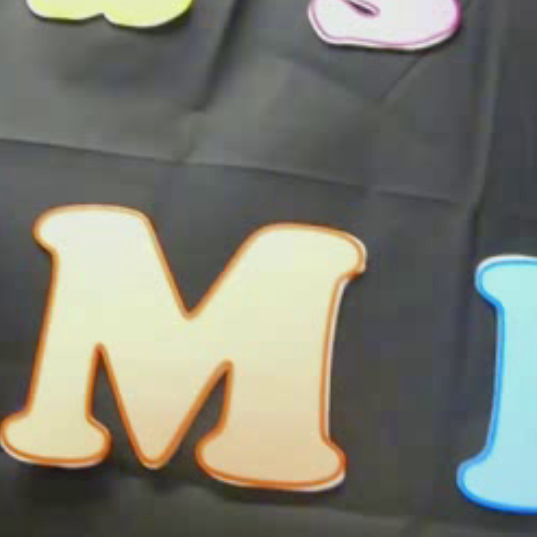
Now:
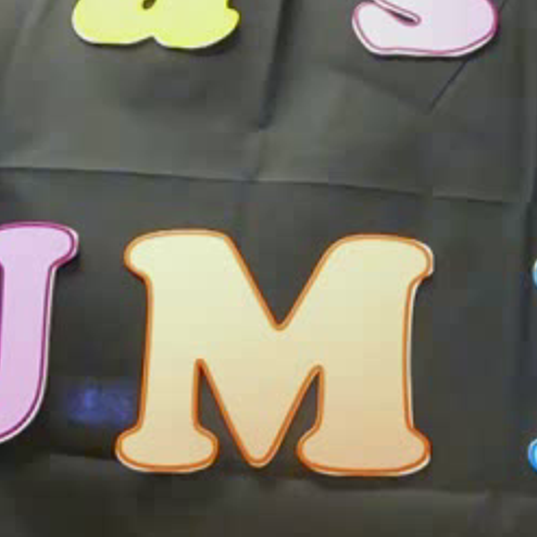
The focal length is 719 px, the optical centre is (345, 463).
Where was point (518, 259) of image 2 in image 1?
[460, 262]
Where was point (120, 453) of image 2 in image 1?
[4, 440]
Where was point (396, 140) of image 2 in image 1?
[340, 130]
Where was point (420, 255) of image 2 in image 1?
[352, 250]
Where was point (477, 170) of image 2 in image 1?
[424, 167]
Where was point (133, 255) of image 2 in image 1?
[44, 228]
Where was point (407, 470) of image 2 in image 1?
[318, 485]
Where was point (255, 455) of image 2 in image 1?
[150, 455]
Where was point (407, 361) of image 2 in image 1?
[327, 363]
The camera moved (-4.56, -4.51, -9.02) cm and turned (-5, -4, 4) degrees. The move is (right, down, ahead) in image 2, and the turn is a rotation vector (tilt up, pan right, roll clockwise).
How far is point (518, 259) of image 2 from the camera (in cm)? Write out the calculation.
Same point in image 1: (460, 262)
Lens distortion: too large to triangulate
Depth ≈ 76.0 cm
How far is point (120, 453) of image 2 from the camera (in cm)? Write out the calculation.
Same point in image 1: (4, 440)
Lens distortion: too large to triangulate
Depth ≈ 75.8 cm
